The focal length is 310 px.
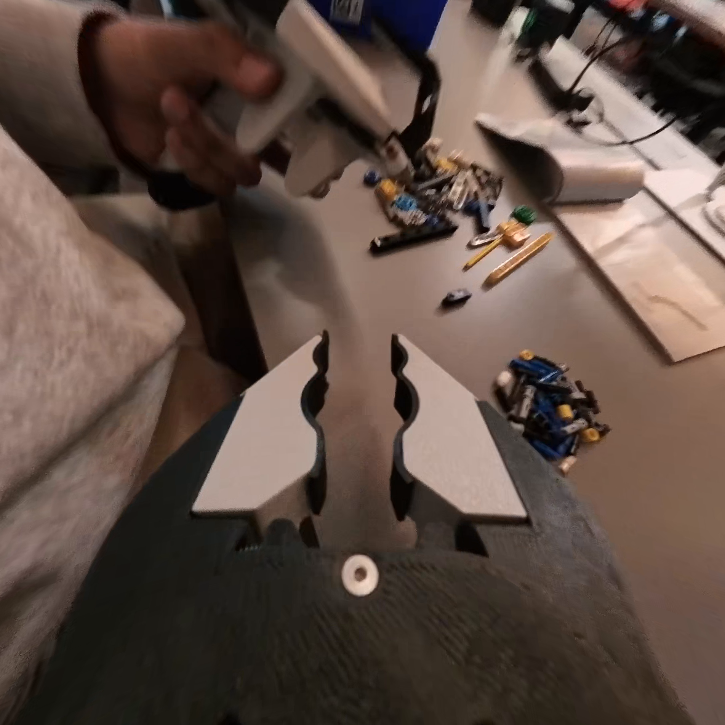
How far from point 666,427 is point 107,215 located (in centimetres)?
45.0

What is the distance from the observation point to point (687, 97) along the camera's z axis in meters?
1.505

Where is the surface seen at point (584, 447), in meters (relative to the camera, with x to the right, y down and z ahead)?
(0.143, 0.054, 0.198)

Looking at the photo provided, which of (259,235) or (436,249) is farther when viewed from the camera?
(436,249)

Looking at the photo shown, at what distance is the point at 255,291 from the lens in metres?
0.197

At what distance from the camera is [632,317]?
0.887 ft

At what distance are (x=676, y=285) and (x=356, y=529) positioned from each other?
0.379 m

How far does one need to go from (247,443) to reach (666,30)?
2.316 meters

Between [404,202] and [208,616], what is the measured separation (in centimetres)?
28.4

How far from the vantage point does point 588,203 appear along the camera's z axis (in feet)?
1.112

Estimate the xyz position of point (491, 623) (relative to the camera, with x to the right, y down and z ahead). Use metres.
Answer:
(0.019, 0.038, 0.045)

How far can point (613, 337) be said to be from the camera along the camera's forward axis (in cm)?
25.3

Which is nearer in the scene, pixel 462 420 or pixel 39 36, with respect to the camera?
pixel 462 420

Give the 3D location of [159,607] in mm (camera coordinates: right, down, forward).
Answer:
(-31, 37, 46)

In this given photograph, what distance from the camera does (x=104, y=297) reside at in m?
0.132

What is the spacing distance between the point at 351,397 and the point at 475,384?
8.4cm

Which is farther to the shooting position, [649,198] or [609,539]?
[649,198]

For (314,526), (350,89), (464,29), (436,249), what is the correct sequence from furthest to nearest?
(464,29) > (436,249) > (314,526) > (350,89)

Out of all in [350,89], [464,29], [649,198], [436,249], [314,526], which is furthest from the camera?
[464,29]

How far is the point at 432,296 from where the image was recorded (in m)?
0.230

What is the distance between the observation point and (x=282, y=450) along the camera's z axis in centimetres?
7.6

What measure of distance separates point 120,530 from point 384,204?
0.886ft

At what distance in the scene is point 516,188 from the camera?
12.94 inches
